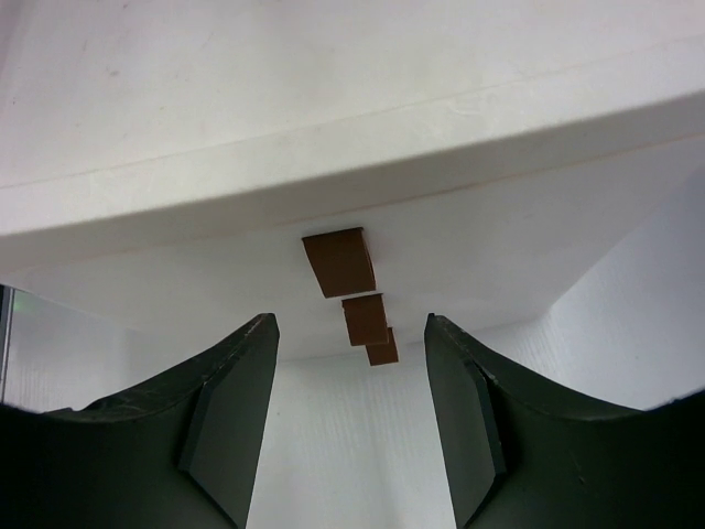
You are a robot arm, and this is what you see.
For this image, determine the depth of the point at (21, 349).
=> 38.2 centimeters
The point at (685, 46) closer than 20 centimeters to the lens?
=> Yep
How far away does the point at (405, 369) sit from the point where this was shot?
=> 32.9 centimeters
How far away from the viewer does the point at (331, 345) sit?
=> 31.0 centimeters
What distance separates the point at (574, 273) from the camera?
=> 23.2 centimeters
Please compare the point at (241, 309) and the point at (323, 162) and say which is nearer to the camera.
=> The point at (323, 162)
